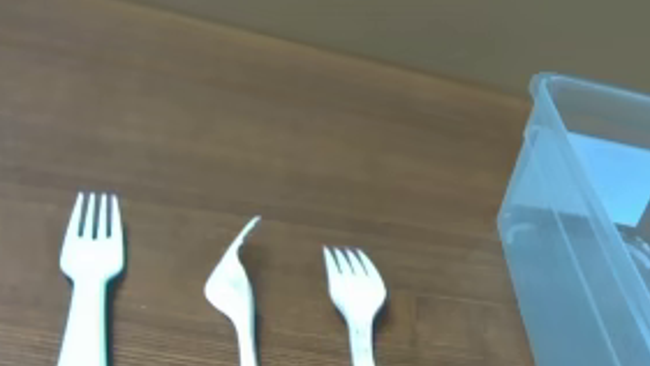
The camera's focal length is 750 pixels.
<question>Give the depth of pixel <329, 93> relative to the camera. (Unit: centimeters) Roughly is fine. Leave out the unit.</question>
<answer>56</answer>
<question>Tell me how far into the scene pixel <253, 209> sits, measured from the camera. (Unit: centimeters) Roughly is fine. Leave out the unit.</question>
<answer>43</answer>
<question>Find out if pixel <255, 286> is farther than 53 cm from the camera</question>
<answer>no</answer>
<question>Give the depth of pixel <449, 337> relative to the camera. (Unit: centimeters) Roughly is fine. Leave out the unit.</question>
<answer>37</answer>
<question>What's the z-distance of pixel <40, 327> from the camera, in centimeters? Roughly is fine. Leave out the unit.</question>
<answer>33</answer>
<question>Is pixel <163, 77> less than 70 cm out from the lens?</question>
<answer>yes</answer>
